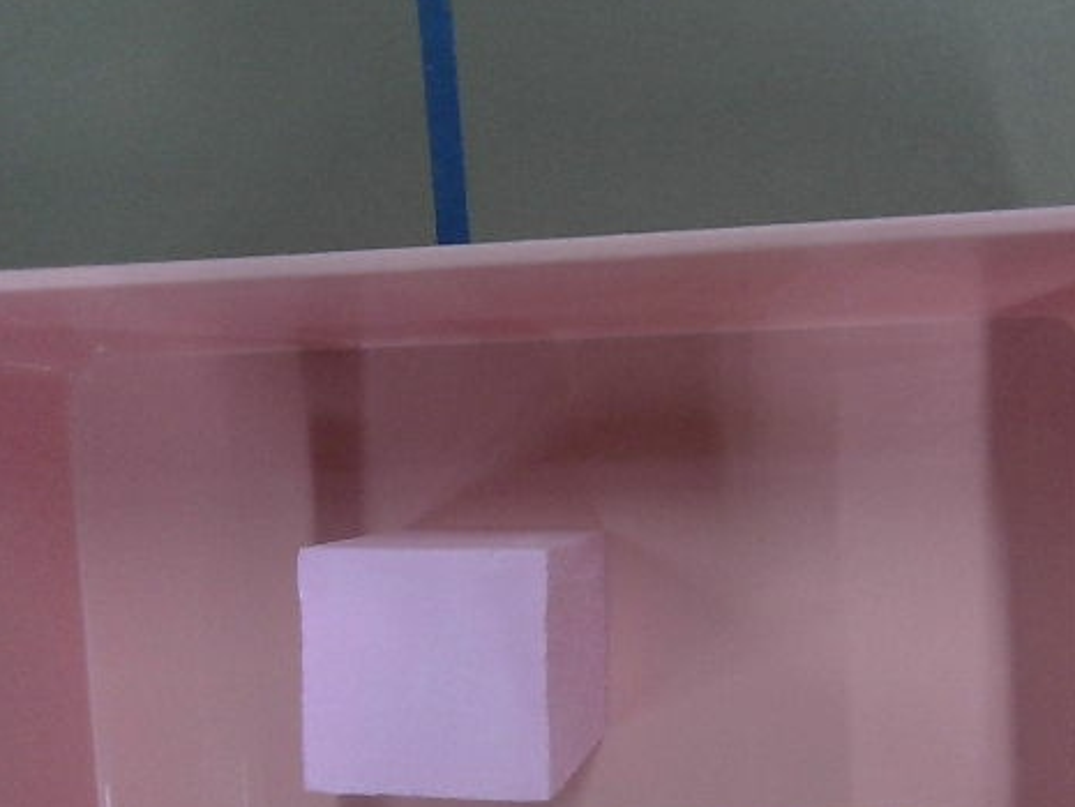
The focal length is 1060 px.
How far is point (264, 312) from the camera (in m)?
0.259
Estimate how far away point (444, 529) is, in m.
0.316
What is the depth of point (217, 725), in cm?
33.2
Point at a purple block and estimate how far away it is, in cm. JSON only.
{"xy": [455, 644], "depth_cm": 25.3}
